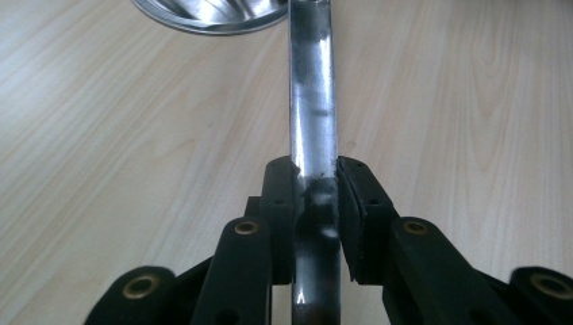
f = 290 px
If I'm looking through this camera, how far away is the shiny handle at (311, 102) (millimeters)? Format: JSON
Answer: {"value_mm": 103}
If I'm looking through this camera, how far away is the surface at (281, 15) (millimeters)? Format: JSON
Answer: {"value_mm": 220}
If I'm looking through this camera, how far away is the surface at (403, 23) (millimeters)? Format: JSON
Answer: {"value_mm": 235}
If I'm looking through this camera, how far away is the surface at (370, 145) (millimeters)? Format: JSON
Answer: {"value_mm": 182}
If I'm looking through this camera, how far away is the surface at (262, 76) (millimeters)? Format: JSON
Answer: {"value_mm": 196}
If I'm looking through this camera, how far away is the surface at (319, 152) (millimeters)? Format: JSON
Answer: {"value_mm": 96}
